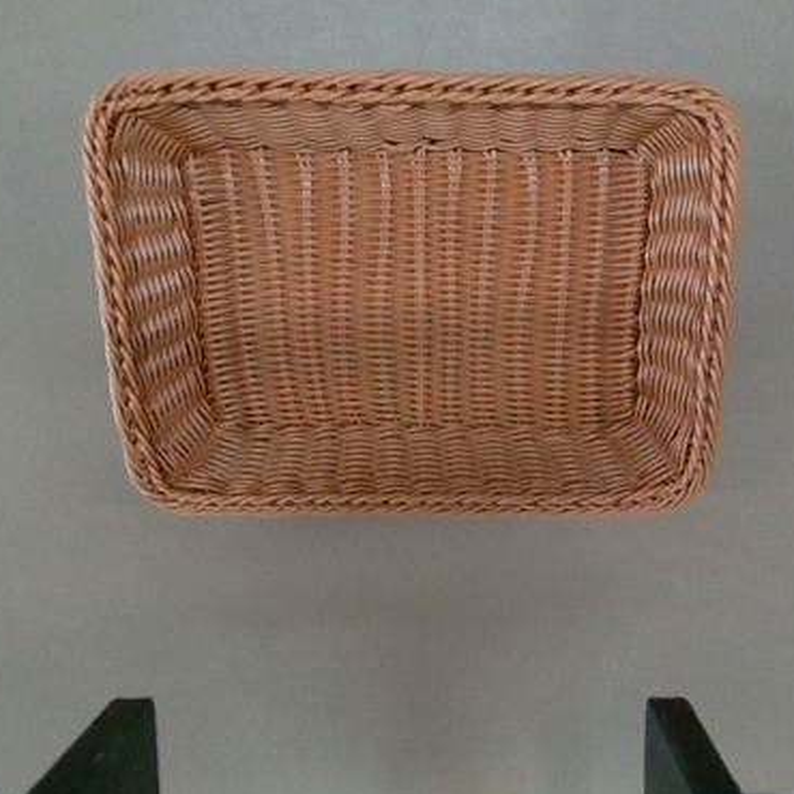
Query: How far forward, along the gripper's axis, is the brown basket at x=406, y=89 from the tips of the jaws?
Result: About 27.6 centimeters
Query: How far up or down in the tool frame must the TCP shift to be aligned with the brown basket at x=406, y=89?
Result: Up by 19.8 centimeters
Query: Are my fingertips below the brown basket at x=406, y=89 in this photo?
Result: Yes
